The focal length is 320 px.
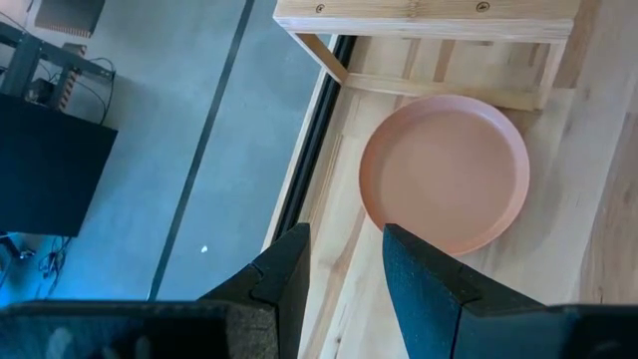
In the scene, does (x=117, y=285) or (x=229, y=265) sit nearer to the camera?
(x=229, y=265)

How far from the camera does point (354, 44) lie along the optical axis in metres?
0.47

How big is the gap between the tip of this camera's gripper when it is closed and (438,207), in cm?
29.3

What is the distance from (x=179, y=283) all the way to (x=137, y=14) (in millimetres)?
2090

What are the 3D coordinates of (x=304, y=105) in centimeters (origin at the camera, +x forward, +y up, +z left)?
(154.7, 36.9, 7.9)

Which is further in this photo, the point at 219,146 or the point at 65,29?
the point at 65,29

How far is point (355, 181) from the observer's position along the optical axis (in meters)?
0.43

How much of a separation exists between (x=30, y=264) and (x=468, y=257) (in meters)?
3.44

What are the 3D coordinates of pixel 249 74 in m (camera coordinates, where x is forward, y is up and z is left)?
(1.770, 0.594, 0.392)

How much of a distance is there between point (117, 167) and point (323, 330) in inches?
92.29

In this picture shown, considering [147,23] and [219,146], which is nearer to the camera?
[219,146]

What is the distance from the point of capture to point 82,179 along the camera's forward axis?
7.342ft

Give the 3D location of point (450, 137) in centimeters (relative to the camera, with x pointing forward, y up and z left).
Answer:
(38.2, 5.4, -15.3)

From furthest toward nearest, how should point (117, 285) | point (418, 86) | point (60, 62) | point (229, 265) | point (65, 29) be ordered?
1. point (65, 29)
2. point (60, 62)
3. point (117, 285)
4. point (229, 265)
5. point (418, 86)

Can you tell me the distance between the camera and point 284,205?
467mm

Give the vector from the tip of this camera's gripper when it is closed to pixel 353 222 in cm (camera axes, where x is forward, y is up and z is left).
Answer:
(31.3, -3.4, -3.2)

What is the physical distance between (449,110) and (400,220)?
145 millimetres

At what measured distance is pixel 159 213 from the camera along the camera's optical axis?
193.1cm

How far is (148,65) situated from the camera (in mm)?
2275

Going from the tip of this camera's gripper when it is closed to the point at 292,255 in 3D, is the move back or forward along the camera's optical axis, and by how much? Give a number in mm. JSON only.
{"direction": "back", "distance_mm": 31}

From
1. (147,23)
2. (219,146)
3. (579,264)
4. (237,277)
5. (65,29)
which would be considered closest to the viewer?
(237,277)

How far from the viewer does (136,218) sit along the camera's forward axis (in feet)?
6.69

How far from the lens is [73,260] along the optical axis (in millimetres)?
2317

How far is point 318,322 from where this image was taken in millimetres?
421

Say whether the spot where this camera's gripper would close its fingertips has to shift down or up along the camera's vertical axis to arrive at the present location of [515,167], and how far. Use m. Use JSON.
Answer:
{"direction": "up", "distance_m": 0.035}

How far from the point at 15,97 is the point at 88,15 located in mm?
1227

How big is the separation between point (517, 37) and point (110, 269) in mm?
2490
